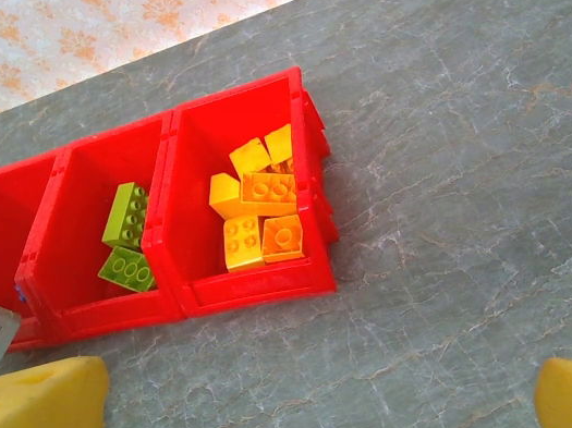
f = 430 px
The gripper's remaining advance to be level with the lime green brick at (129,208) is 29.7 cm.
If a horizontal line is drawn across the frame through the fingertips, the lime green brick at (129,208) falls above it.
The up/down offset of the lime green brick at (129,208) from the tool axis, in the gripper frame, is 9.5 cm down.
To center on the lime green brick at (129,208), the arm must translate left.
